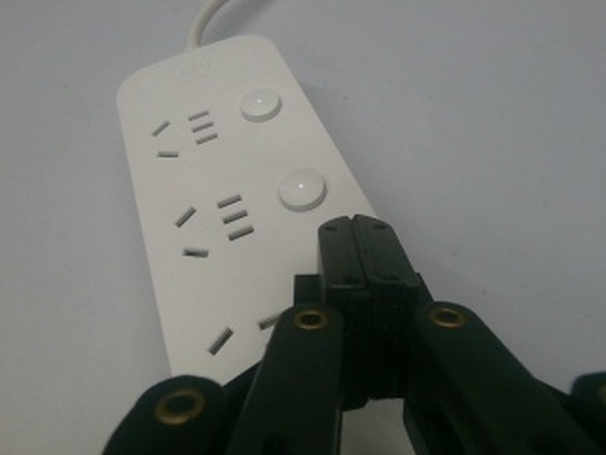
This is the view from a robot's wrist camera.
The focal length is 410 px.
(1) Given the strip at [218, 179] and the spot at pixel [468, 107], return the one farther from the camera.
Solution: The spot at pixel [468, 107].
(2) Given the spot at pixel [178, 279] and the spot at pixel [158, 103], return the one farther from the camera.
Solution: The spot at pixel [158, 103].
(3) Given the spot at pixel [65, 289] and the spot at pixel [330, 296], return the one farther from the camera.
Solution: The spot at pixel [65, 289].
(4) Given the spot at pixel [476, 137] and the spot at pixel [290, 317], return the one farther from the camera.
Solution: The spot at pixel [476, 137].
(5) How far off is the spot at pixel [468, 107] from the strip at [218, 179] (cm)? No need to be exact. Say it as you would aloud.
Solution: Twelve centimetres.
